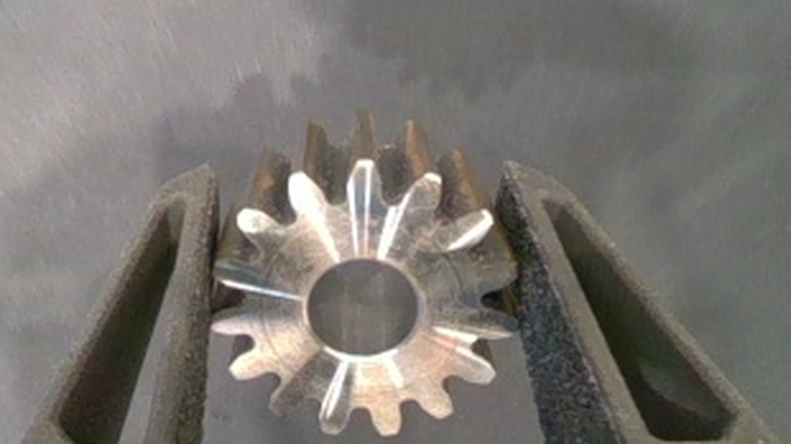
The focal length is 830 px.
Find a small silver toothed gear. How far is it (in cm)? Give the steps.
Location: (361, 276)
Edge pixels: (358, 405), (371, 122)
Size in pixels = √((371 - 358)² + (405 - 122)²) = 283 px
Physical size ≈ 3.9 cm
Distance from the camera = focal length · physical size / size in pixels = 830 · 3.9 / 283 = 11.4 cm
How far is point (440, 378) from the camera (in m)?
0.11
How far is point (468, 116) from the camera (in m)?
0.20
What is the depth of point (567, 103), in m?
0.20
